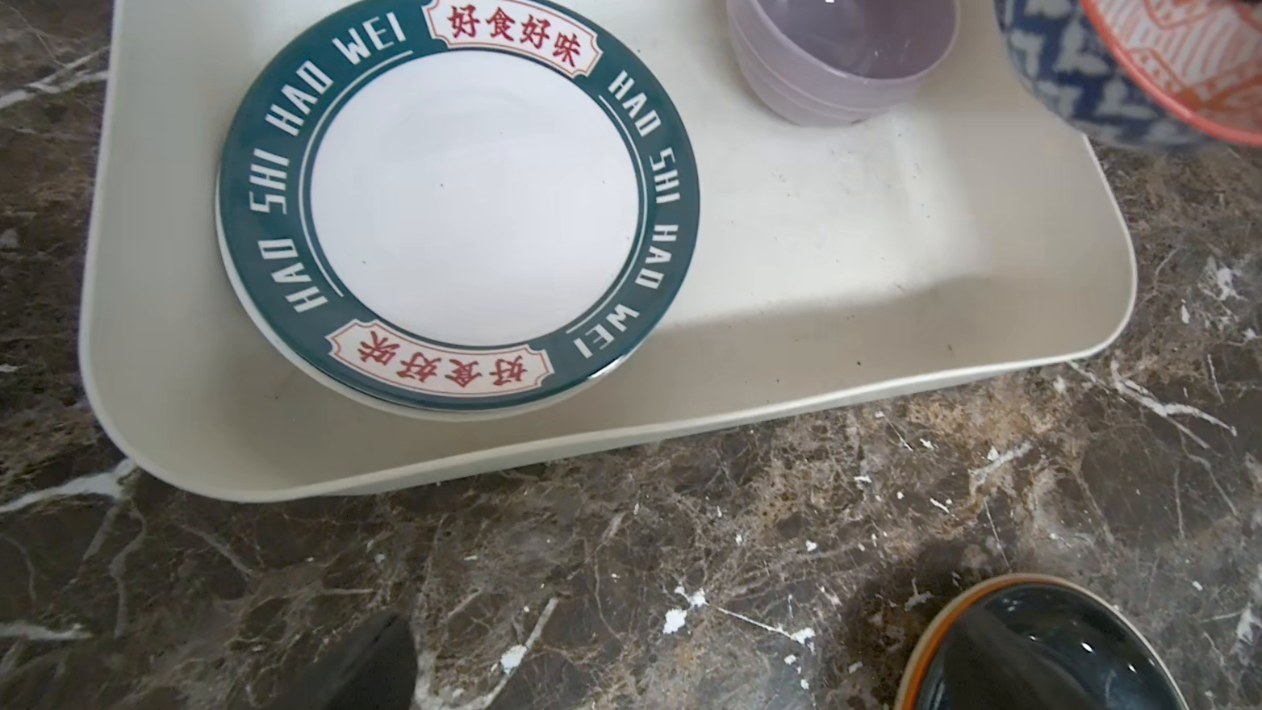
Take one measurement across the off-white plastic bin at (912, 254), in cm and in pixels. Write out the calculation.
Actual size ≈ 36.1 cm
Edge pixels: (98, 177), (1102, 177)
Size in pixels = 1102 - 98 = 1004 px
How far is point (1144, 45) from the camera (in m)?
0.19
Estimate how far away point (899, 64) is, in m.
0.28
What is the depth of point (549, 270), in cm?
22.7
